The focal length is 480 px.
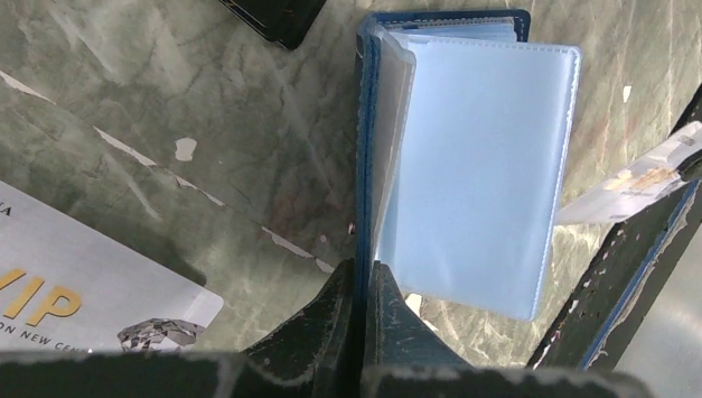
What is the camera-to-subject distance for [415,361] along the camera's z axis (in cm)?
7.5

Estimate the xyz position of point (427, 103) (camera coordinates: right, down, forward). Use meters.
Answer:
(0.023, -0.029, 0.147)

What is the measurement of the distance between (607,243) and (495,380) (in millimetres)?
325

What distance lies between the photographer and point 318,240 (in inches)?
7.23

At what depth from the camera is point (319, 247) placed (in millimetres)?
185

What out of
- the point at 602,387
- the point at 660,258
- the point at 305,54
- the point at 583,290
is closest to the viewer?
the point at 602,387

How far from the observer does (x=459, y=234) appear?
15.5cm

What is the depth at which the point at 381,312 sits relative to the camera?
0.10 meters

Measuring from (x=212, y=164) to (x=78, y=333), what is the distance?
60 mm

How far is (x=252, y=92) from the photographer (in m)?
0.15

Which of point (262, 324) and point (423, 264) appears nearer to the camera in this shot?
point (423, 264)

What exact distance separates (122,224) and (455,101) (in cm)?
10.4

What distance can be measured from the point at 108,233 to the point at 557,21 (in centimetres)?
20.3

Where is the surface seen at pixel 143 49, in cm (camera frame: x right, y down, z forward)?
(-5.5, -4.0, 13.4)

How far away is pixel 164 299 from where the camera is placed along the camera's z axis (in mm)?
147

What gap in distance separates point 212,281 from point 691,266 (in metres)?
0.43

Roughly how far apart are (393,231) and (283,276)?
0.05 meters

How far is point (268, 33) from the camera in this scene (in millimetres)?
146

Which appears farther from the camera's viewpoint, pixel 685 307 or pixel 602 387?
pixel 685 307

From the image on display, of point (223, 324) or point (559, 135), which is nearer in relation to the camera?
point (559, 135)

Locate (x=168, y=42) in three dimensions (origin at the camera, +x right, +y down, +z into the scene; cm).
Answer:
(-4.9, -4.2, 13.6)

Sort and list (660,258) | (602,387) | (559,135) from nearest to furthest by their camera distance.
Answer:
(602,387) < (559,135) < (660,258)

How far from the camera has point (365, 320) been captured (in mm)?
99
